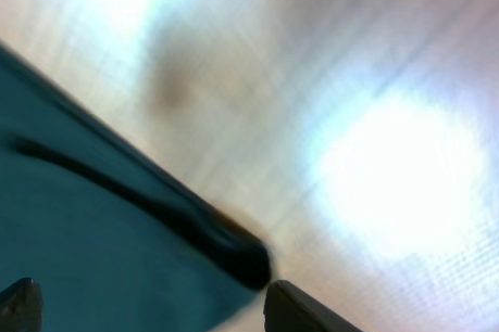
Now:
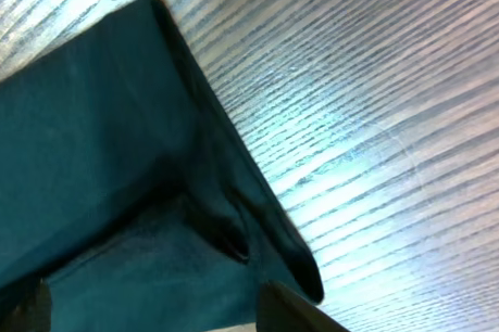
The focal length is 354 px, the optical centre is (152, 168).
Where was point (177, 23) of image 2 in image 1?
[59, 88]
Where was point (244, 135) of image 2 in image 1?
[148, 155]
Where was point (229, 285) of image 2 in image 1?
[207, 291]
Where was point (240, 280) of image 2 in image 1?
[213, 284]
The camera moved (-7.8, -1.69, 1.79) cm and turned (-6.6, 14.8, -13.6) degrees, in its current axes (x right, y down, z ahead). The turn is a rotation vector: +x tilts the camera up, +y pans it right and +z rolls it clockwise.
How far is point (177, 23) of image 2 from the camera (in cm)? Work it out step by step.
In image 1: (59, 88)
Lens distortion: small
Corrected for the turn = (59, 88) rotated by (6.6, -14.8, 13.6) degrees = (-23, -2)
Shift in x = -23 - 177 = -200 px
Pixels from centre = -23 - 152 = -175 px
Depth = (focal length × move right - pixels from centre × move ahead) / shift = (354 × (-7.8) - (-175) × 1.79) / (-200) = (-2761.2 - (-313.25)) / (-200) = -2447.95 / (-200) = 12.2 cm
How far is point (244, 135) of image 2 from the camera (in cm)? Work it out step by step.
In image 1: (148, 155)
Lens distortion: small
Corrected for the turn = (148, 155) rotated by (6.6, -14.8, 13.6) degrees = (63, 101)
Shift in x = 63 - 244 = -181 px
Pixels from centre = 63 - 152 = -89 px
Depth = (focal length × move right - pixels from centre × move ahead) / shift = (354 × (-7.8) - (-89) × 1.79) / (-181) = (-2761.2 - (-159.31)) / (-181) = -2601.89 / (-181) = 14.4 cm
